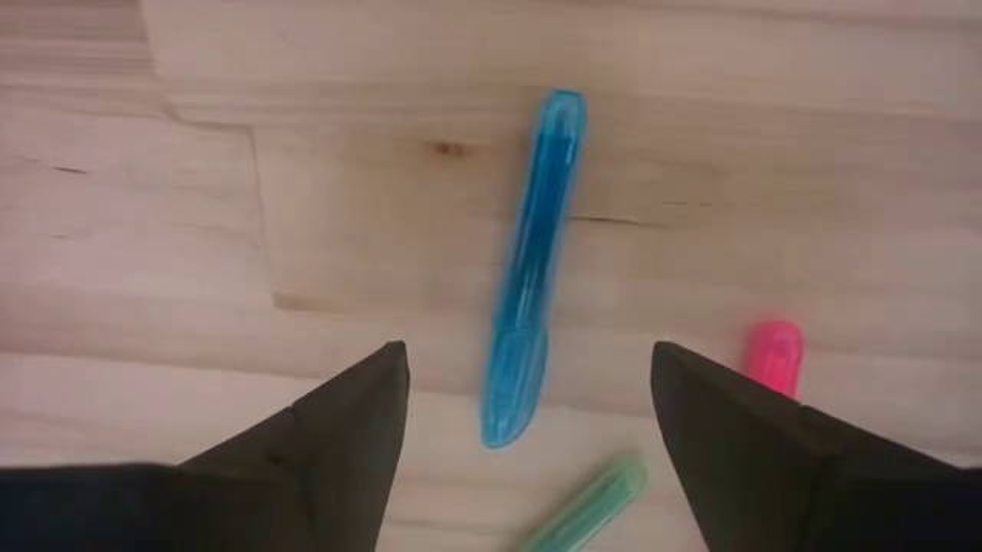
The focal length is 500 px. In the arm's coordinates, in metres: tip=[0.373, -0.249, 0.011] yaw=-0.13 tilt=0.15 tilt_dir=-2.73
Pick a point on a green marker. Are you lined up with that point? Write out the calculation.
Green marker: pixel (616, 489)
Where the gripper would land: (535, 340)
Offset right in the picture ≈ 0.025 m
Offset up in the picture ≈ -0.051 m
Picture right, in the arm's axes = (cos(yaw), sin(yaw)) = (cos(-0.13), sin(-0.13)) = (0.992, -0.130)
Picture up, in the arm's axes = (-sin(yaw), cos(yaw)) = (0.130, 0.992)
Move = offset right × picture right + offset up × picture up = 0.025 × (0.992, -0.130) + (-0.051) × (0.130, 0.992) = (0.018, -0.054) m
New position = tip + move = (0.373, -0.249) + (0.018, -0.054) = (0.391, -0.303) m
Distance to move = √(0.018² + (-0.054)²) = 0.057 m
Lined up (within 0.02 m)? 0.057 ≥ 0.02, so no
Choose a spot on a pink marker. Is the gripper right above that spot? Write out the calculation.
Pink marker: pixel (775, 354)
Where the gripper would land: (535, 340)
Offset right in the picture ≈ 0.057 m
Offset up in the picture ≈ -0.004 m
Picture right, in the arm's axes = (cos(yaw), sin(yaw)) = (cos(-0.13), sin(-0.13)) = (0.992, -0.130)
Picture up, in the arm's axes = (-sin(yaw), cos(yaw)) = (0.130, 0.992)
Move = offset right × picture right + offset up × picture up = 0.057 × (0.992, -0.130) + (-0.004) × (0.130, 0.992) = (0.056, -0.011) m
New position = tip + move = (0.373, -0.249) + (0.056, -0.011) = (0.429, -0.260) m
Distance to move = √(0.056² + (-0.011)²) = 0.057 m
Lined up (within 0.02 m)? 0.057 ≥ 0.02, so no
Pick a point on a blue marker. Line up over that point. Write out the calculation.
Blue marker: pixel (519, 345)
Where the gripper would land: (535, 340)
Offset right in the picture ≈ -0.004 m
Offset up in the picture ≈ -0.002 m
Picture right, in the arm's axes = (cos(yaw), sin(yaw)) = (cos(-0.13), sin(-0.13)) = (0.992, -0.130)
Picture up, in the arm's axes = (-sin(yaw), cos(yaw)) = (0.130, 0.992)
Move = offset right × picture right + offset up × picture up = -0.004 × (0.992, -0.130) + (-0.002) × (0.130, 0.992) = (-0.004, -0.001) m
New position = tip + move = (0.373, -0.249) + (-0.004, -0.001) = (0.369, -0.250) m
Distance to move = √((-0.004)² + (-0.001)²) = 0.004 m
Lined up to begin with (within 0.02 m)? 0.004 < 0.02, so yes
